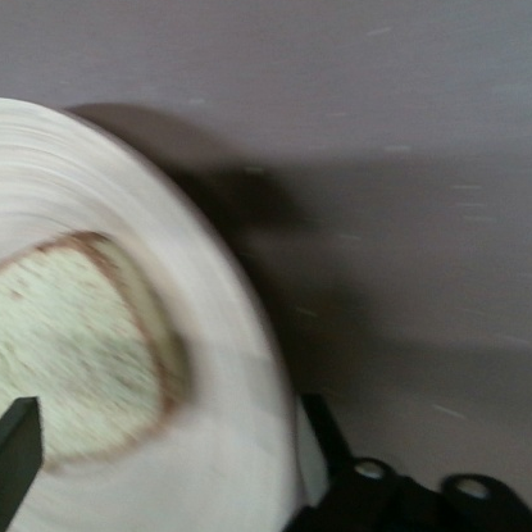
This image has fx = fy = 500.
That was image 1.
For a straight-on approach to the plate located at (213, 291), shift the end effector 16 mm to the right and 29 mm up.
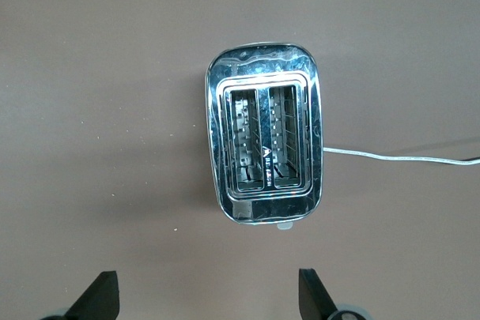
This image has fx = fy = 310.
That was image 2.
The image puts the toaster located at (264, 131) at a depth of 415 mm.
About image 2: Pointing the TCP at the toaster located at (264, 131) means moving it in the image up.
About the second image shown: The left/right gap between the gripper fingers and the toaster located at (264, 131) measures 61 mm to the right.
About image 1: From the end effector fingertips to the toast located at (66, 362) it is 115 mm.
